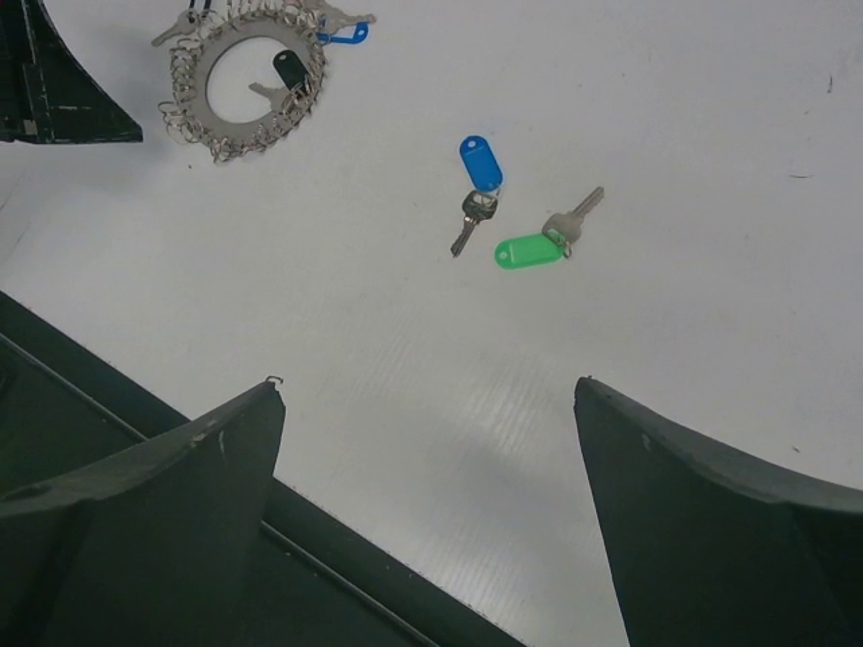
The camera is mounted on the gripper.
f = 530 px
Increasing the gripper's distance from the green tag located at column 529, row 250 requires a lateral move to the left.
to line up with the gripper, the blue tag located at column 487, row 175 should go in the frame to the left.
